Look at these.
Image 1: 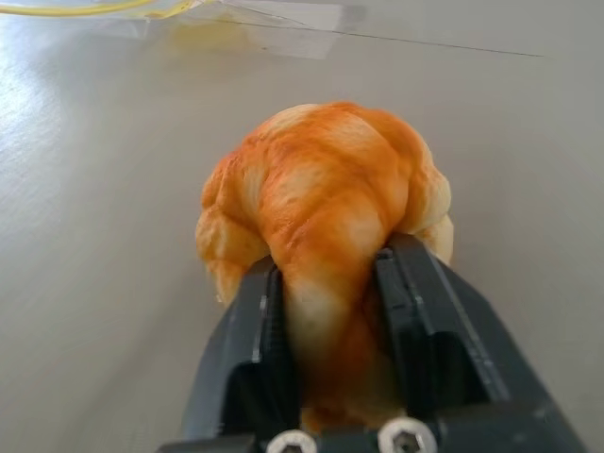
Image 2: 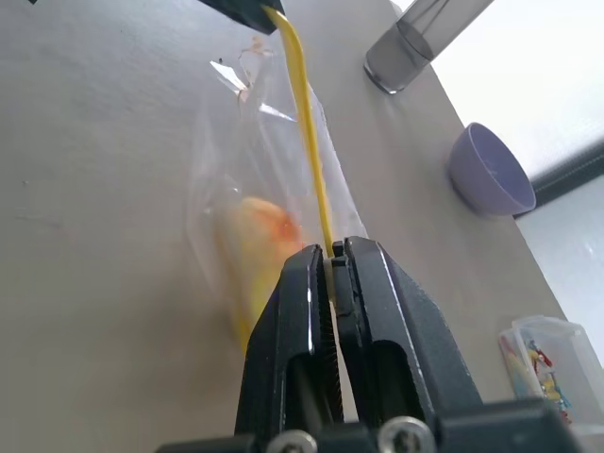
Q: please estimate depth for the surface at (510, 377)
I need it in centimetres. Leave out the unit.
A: 36.7
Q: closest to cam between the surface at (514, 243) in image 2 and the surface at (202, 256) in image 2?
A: surface at (202, 256) in image 2
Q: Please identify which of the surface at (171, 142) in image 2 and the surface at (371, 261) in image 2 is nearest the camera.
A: surface at (371, 261) in image 2
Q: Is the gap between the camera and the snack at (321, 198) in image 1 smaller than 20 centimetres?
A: yes
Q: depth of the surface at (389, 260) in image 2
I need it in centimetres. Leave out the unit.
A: 7.8
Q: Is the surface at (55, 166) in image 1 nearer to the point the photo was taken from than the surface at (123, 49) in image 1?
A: yes
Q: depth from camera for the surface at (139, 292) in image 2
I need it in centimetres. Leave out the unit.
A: 19.3
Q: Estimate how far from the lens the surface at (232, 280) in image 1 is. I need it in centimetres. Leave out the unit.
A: 10.0
